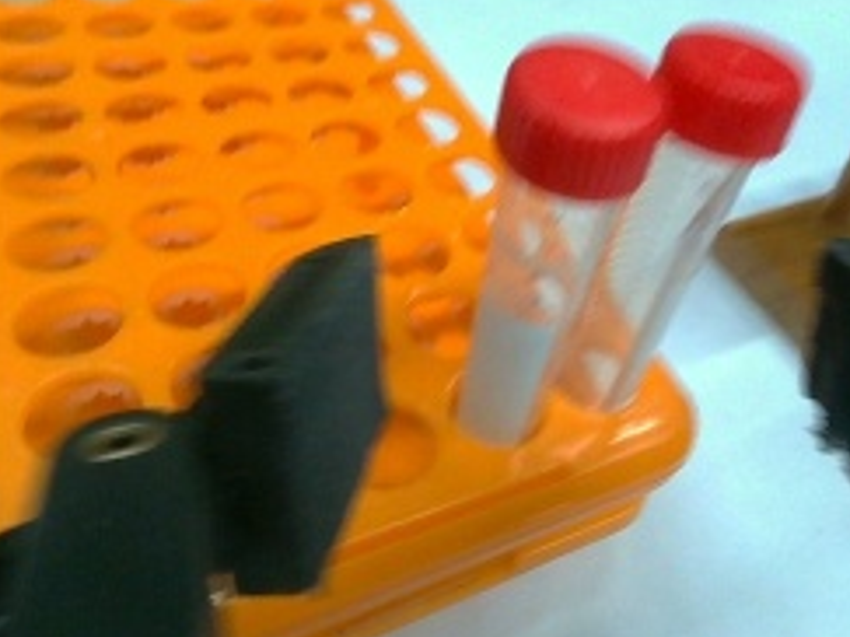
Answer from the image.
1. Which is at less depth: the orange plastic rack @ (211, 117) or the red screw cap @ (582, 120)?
the red screw cap
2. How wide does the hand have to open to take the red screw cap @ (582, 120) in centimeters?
2.0 cm
